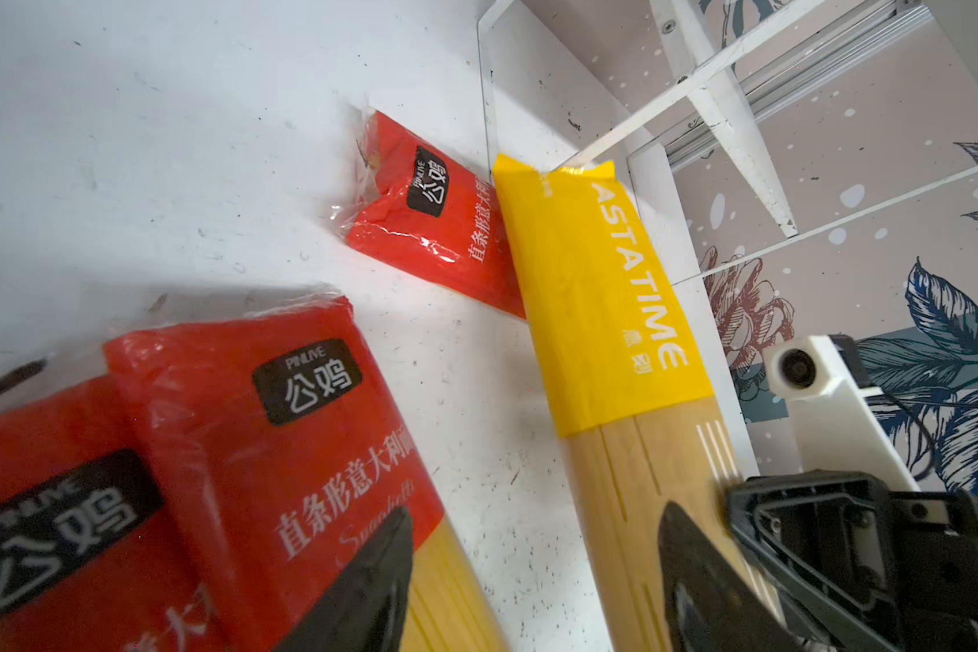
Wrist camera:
Were the top yellow pack at column 618, row 357 dragged directly toward the gripper, would it drift left or right in this view?
Options: left | right
left
If a printer prints this photo starting from its bottom edge, which of the top yellow pack at column 618, row 357 or the red spaghetti pack at column 430, row 228 gets printed first?
Options: the top yellow pack | the red spaghetti pack
the top yellow pack
